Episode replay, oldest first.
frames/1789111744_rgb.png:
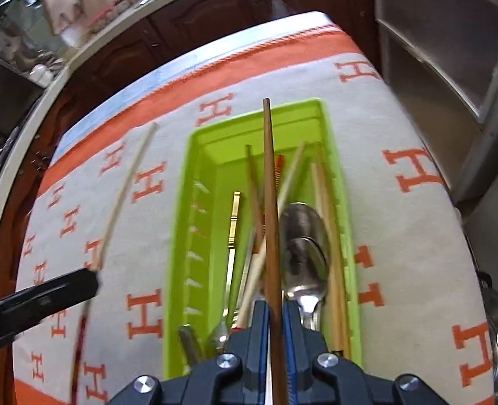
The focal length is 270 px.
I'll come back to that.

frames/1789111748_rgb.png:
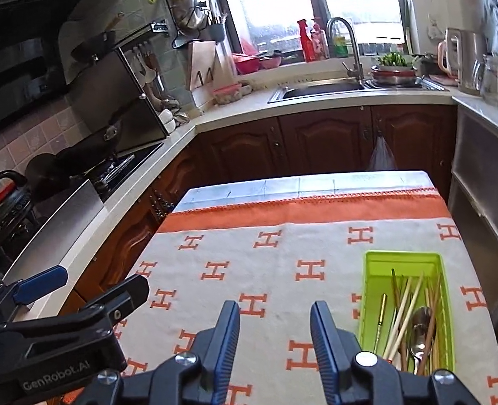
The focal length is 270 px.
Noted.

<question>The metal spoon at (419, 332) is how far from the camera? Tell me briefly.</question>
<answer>24.1 cm from the camera.</answer>
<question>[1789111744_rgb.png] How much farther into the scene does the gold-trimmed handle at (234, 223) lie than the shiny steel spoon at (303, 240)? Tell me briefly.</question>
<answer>5.0 cm more distance.</answer>
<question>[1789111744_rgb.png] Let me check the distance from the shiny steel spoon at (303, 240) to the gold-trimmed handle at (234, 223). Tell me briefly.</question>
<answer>Estimated: 6.8 cm.</answer>
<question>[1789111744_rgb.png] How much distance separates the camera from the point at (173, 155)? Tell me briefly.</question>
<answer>Depth: 29.7 cm.</answer>
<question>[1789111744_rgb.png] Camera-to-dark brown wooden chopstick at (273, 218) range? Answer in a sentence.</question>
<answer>I'd estimate 14.5 cm.</answer>
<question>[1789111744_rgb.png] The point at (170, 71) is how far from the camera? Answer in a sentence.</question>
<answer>I'd estimate 44.0 cm.</answer>
